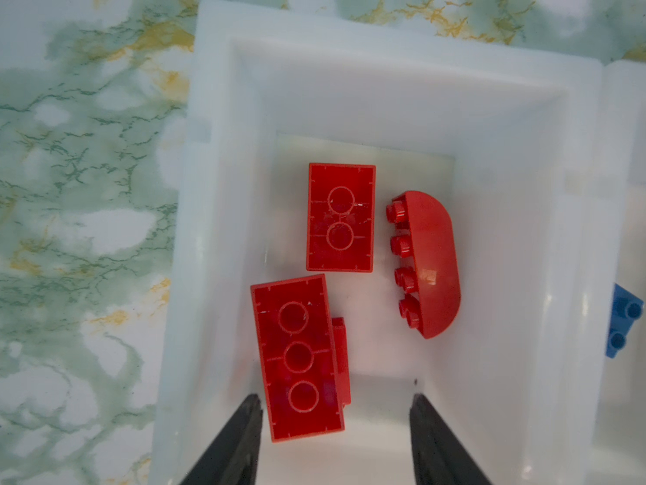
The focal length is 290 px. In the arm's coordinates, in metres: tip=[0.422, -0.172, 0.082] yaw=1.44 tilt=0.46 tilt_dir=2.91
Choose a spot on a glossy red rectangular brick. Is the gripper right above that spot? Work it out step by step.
Glossy red rectangular brick: at (299, 357)
Spot straight below the gripper: (327, 367)
Gap right in the image ≈ -0.012 m
Gap up in the image ≈ 0.005 m
Image right, in the arm's axes = (cos(yaw), sin(yaw)) = (cos(1.44), sin(1.44)) = (0.130, 0.991)
Image up, in the arm's axes = (-sin(yaw), cos(yaw)) = (-0.991, 0.130)
Move = gap right × image right + gap up × image up = -0.012 × (0.130, 0.991) + 0.005 × (-0.991, 0.130) = (-0.007, -0.011) m
Goal = tip + move = (0.422, -0.172) + (-0.007, -0.011) = (0.415, -0.183) m
Distance to move = √((-0.007)² + (-0.011)²) = 0.013 m
Lined up (within 0.02 m)? 0.013 < 0.02, so yes
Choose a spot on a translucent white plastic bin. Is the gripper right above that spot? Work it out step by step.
Translucent white plastic bin: at (395, 90)
Spot straight below the gripper: (327, 367)
Gap right in the image ≈ 0.020 m
Gap up in the image ≈ 0.098 m
Image right, in the arm's axes = (cos(yaw), sin(yaw)) = (cos(1.44), sin(1.44)) = (0.130, 0.991)
Image up, in the arm's axes = (-sin(yaw), cos(yaw)) = (-0.991, 0.130)
Move = gap right × image right + gap up × image up = 0.020 × (0.130, 0.991) + 0.098 × (-0.991, 0.130) = (-0.095, 0.033) m
Goal = tip + move = (0.422, -0.172) + (-0.095, 0.033) = (0.327, -0.139) m
Distance to move = √((-0.095)² + 0.033²) = 0.101 m
Lined up (within 0.02 m)? 0.101 ≥ 0.02, so no
